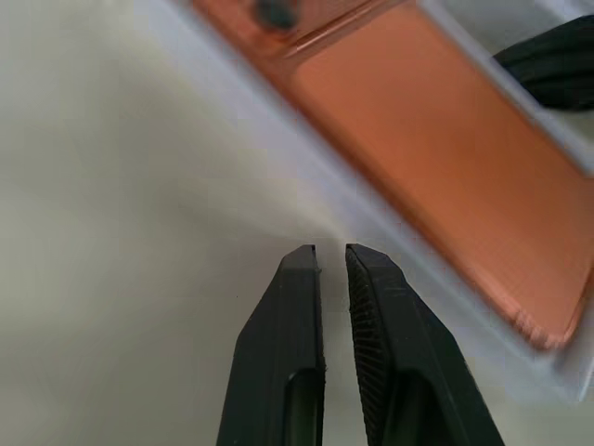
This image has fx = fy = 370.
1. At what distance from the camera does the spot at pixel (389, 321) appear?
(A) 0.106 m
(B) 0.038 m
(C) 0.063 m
(C) 0.063 m
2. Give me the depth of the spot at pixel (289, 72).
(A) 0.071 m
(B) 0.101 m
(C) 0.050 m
(B) 0.101 m
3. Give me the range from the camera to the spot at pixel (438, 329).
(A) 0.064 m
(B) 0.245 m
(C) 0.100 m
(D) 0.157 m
(A) 0.064 m
